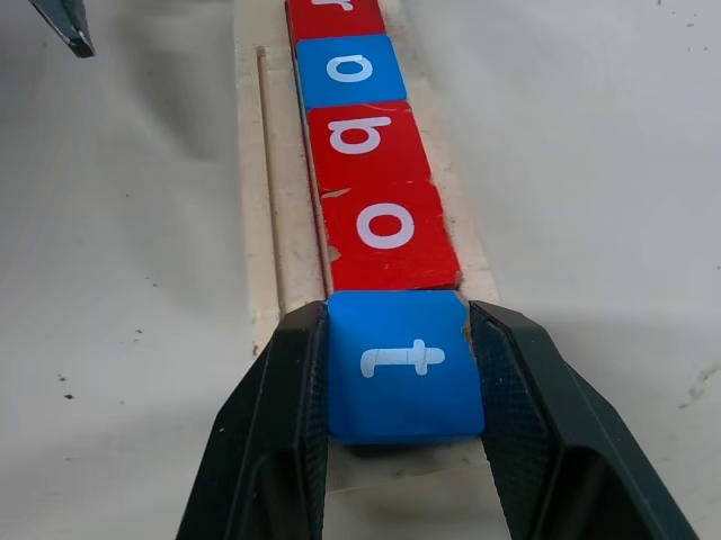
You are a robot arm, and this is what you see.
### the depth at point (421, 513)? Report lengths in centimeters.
around 8.5 cm

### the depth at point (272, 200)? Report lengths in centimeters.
around 11.3 cm

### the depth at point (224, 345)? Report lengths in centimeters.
around 10.1 cm

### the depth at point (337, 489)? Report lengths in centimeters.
around 8.6 cm

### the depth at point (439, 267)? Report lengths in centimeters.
around 9.9 cm

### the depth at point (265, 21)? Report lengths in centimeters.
around 14.3 cm

